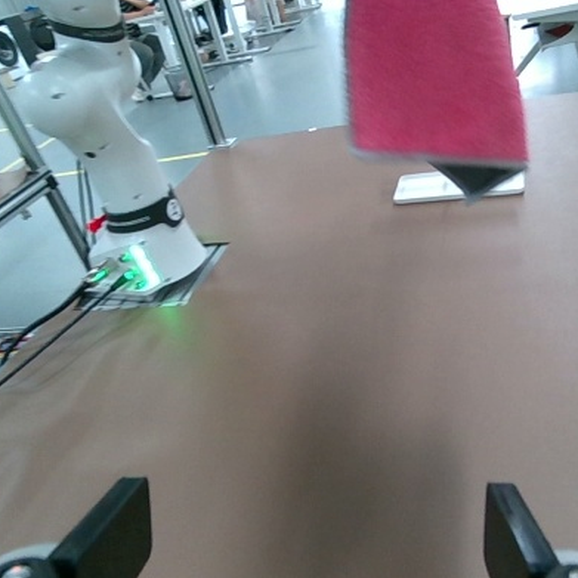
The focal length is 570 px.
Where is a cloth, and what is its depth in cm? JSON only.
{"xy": [430, 68], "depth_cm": 21.7}
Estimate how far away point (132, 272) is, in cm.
95.6
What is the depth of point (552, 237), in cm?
88.2
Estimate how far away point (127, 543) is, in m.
0.135
